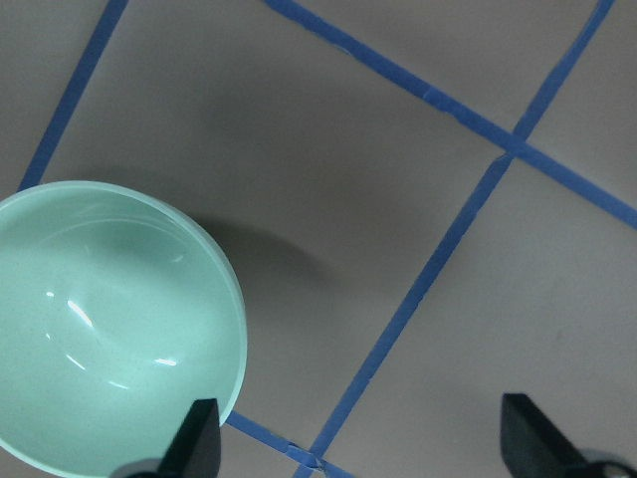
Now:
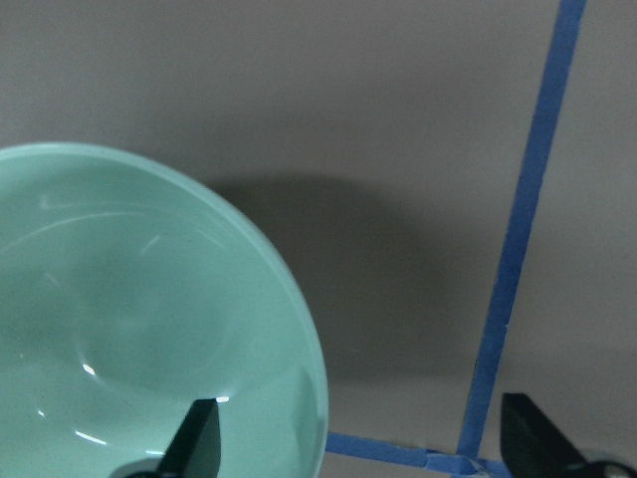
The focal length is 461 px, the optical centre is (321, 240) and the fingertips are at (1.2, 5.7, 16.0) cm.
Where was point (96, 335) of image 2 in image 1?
[95, 293]
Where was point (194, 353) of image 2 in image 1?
[158, 325]
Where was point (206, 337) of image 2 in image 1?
[170, 317]
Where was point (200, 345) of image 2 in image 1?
[164, 321]
